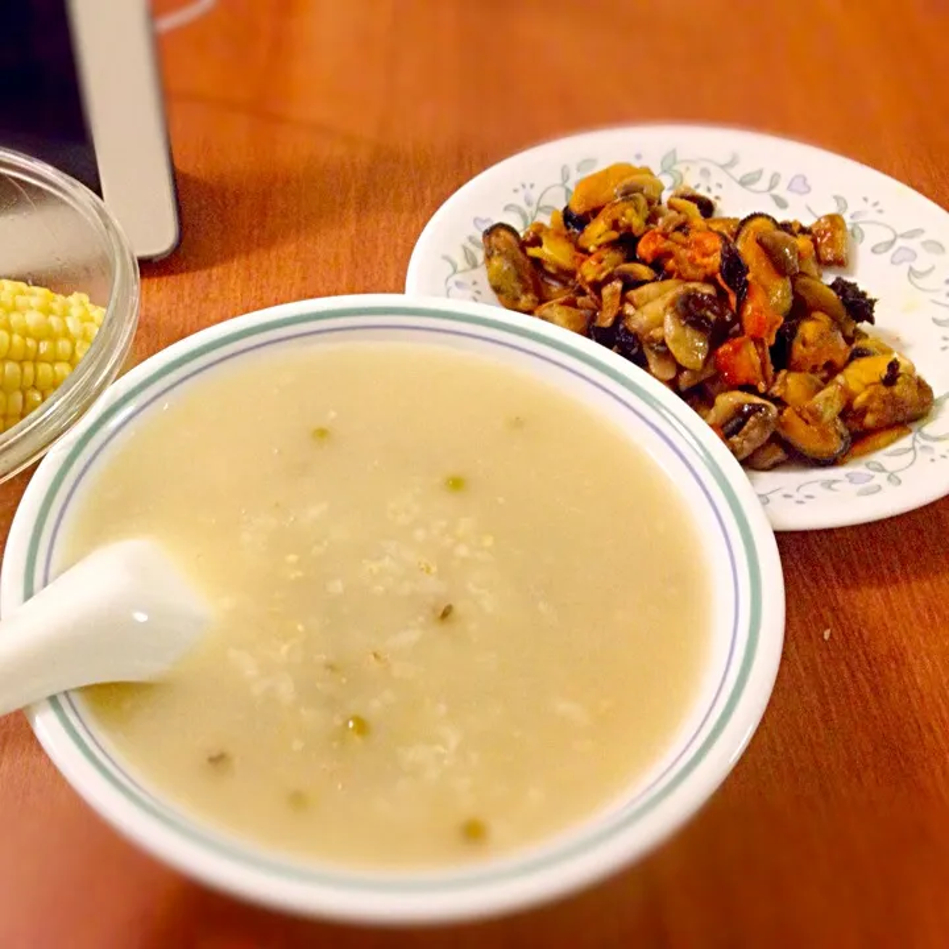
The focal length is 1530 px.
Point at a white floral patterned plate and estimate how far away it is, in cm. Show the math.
Location: (746, 189)
Endpoints: (513, 157), (948, 378)
Size in the image = √((948 - 513)² + (378 - 157)²) = 488 px
True size ≈ 14.8 cm
Distance = focal length · true size / size in the image = 1530 · 14.8 / 488 = 46.4 cm
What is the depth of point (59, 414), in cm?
37.3
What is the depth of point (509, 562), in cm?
34.5
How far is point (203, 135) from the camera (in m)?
0.505
